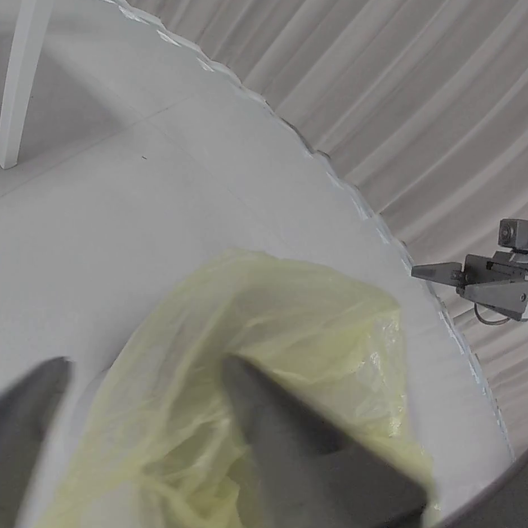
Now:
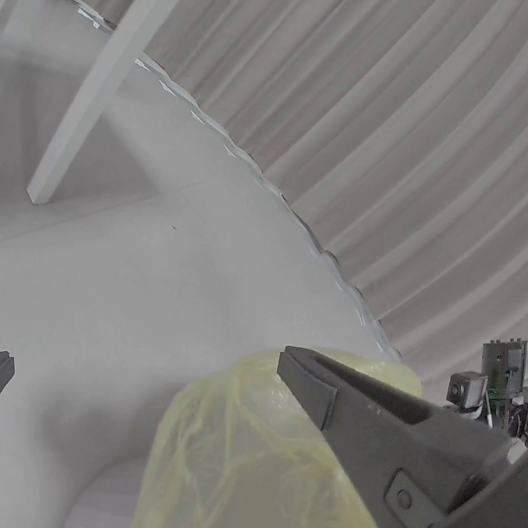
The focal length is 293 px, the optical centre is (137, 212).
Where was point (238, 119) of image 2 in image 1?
[208, 32]
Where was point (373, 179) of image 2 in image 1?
[355, 72]
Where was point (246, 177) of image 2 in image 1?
[224, 90]
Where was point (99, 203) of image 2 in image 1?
[66, 151]
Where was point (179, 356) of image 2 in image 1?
[159, 272]
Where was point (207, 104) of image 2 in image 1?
[174, 22]
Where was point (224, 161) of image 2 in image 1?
[199, 78]
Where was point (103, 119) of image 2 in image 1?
[56, 70]
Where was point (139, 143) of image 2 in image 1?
[102, 81]
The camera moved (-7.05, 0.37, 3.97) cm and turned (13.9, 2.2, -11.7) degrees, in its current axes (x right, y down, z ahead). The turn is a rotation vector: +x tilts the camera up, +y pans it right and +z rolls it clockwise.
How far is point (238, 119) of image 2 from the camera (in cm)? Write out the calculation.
Match in image 1: (208, 32)
Lens distortion: too large to triangulate
Estimated depth ≈ 124.0 cm
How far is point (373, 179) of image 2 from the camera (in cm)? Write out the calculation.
Match in image 1: (355, 72)
Lens distortion: too large to triangulate
Estimated depth ≈ 94.9 cm
